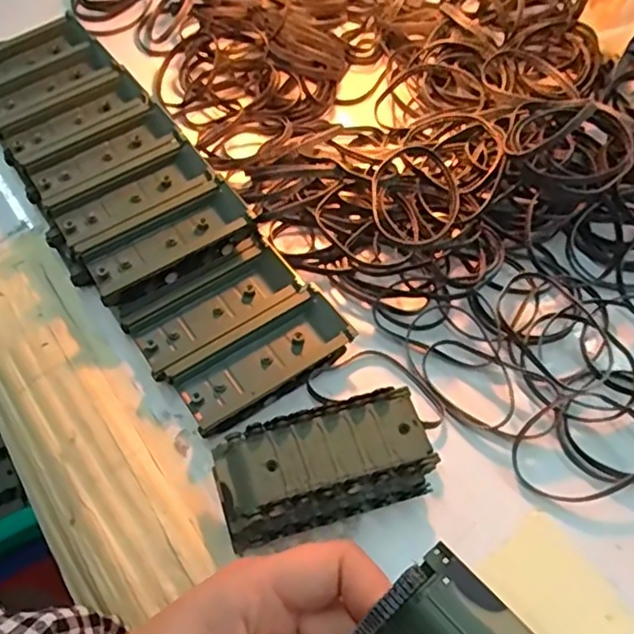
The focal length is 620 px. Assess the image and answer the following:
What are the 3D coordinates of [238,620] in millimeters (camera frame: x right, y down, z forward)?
(-26, 102, 199)

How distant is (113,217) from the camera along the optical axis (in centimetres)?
37.1

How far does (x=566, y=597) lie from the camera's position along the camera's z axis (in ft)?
0.929

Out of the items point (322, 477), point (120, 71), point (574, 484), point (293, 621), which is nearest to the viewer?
point (293, 621)

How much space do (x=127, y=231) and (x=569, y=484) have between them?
10.86 inches

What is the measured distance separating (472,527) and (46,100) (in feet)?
1.266

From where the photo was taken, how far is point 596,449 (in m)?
0.319

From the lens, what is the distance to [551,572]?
28.9 cm

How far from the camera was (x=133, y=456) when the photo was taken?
12.16 inches

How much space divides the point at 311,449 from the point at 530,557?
115 mm

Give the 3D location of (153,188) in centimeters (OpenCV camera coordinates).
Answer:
(-10.3, -8.0, 38.5)

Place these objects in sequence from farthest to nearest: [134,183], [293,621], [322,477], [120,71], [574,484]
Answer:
1. [120,71]
2. [134,183]
3. [574,484]
4. [322,477]
5. [293,621]

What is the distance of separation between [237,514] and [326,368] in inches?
3.96

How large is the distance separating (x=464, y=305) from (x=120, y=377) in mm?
202

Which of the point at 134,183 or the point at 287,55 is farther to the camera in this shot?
the point at 287,55

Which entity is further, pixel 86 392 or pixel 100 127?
pixel 100 127

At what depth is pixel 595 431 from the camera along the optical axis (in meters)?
0.325

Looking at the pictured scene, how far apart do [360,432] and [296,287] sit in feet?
0.334

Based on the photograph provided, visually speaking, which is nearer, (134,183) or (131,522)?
(131,522)

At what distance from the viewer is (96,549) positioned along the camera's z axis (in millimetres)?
283

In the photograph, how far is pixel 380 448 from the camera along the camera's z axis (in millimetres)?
288

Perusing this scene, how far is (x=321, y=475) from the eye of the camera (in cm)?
28.0

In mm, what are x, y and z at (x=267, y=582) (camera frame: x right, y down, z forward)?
(-17, 91, 205)
